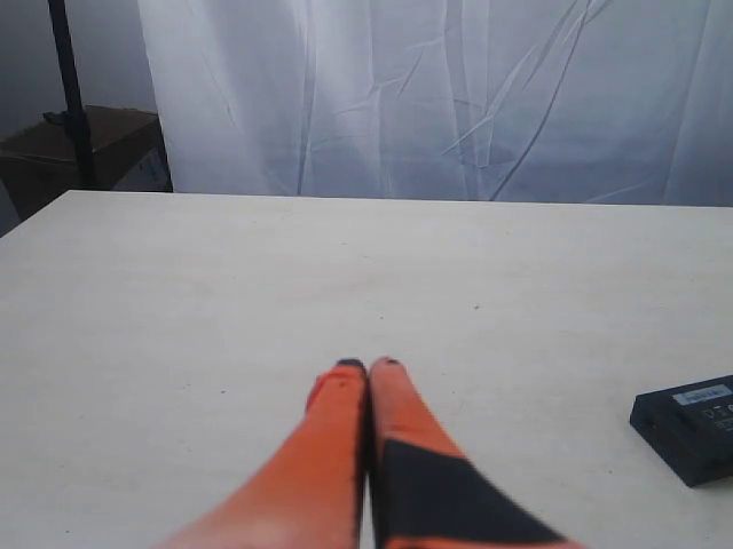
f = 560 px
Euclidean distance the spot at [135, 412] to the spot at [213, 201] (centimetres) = 35
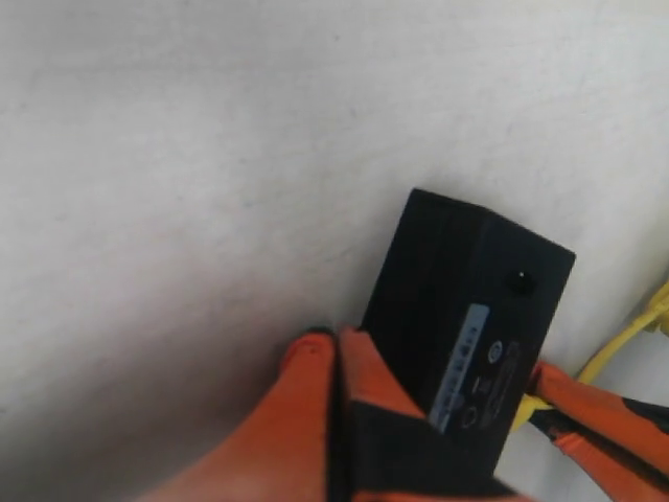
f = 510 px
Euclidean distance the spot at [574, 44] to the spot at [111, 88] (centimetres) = 15
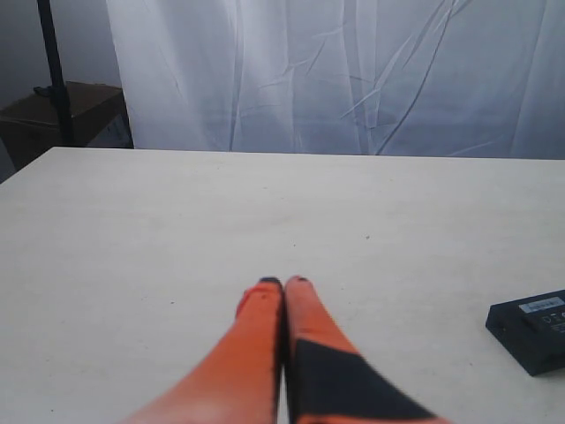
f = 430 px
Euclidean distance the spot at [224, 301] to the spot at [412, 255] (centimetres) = 20
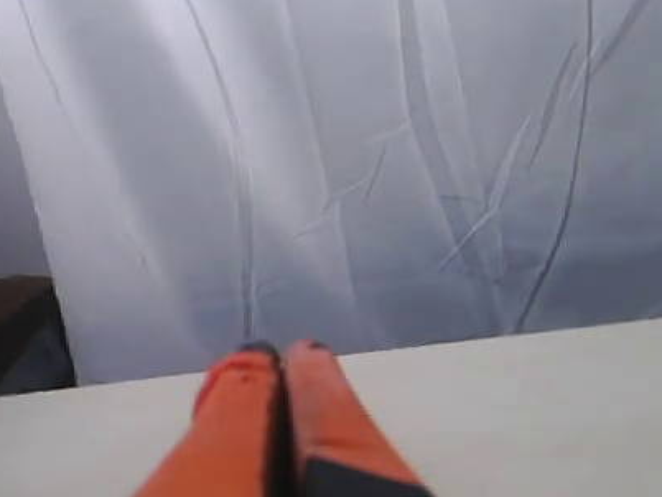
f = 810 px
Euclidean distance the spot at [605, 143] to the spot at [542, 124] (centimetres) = 6
